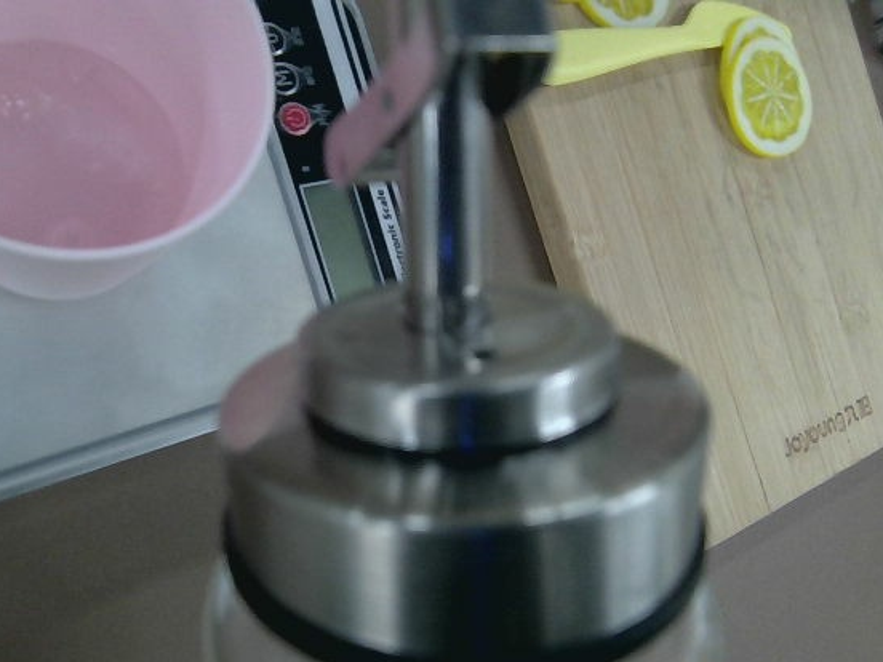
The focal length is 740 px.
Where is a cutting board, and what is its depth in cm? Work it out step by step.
Position in the image: (735, 259)
Edge pixels: (667, 59), (837, 471)
Size in the image = sqrt((837 - 667)^2 + (471 - 59)^2) = 446 px
Real size ≈ 21.5 cm
Depth = focal length * real size / size in the image = 740 * 21.5 / 446 = 35.7 cm
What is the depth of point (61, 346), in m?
0.205
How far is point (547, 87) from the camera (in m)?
0.312
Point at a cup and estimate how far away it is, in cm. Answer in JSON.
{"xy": [63, 136], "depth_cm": 19.5}
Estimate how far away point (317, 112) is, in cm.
26.3
